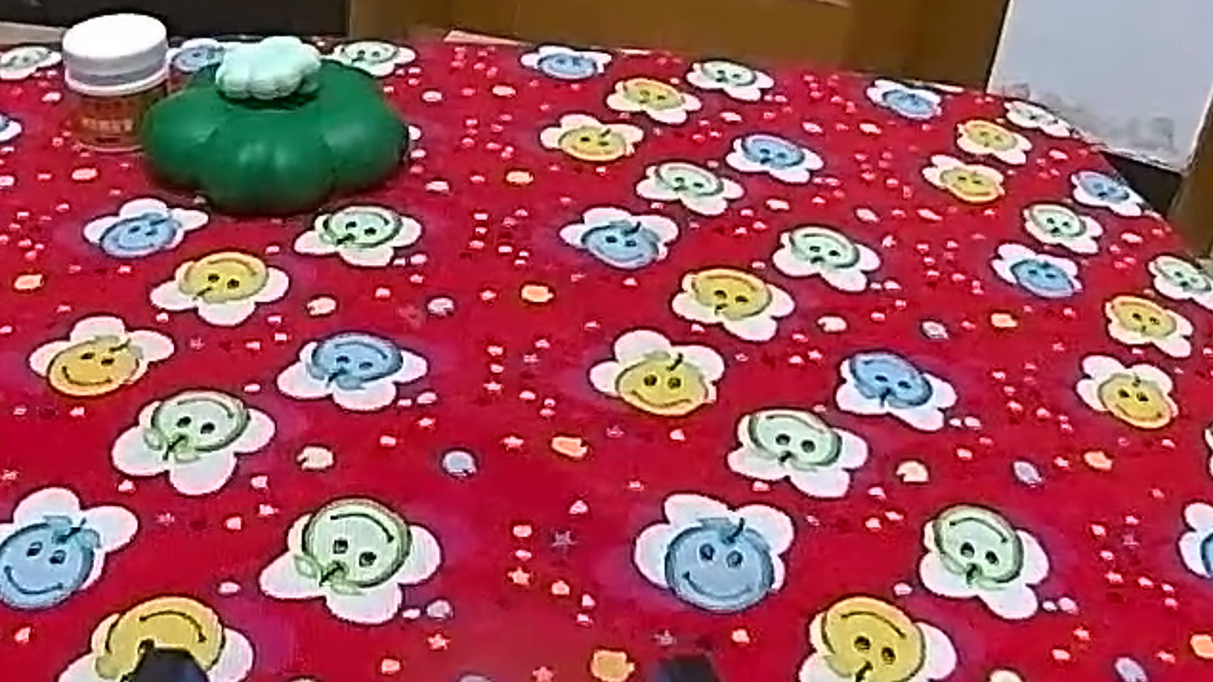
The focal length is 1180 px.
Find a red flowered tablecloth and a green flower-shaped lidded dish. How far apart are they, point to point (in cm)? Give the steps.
Red flowered tablecloth: at (554, 436), depth ≈ 30.7 cm
Green flower-shaped lidded dish: at (277, 140), depth ≈ 39.4 cm
Gap across the image ≈ 12.9 cm
Depth gap = 39.4 − 30.7 = 8.7 cm
Straight-line distance = √(gap across the image² + depth gap²) = √(12.9² + 8.7²) = 15.6 cm
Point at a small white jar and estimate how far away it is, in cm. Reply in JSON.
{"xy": [115, 73], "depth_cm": 41.1}
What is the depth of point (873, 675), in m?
0.245
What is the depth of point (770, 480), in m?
0.294
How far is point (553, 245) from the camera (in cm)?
38.3
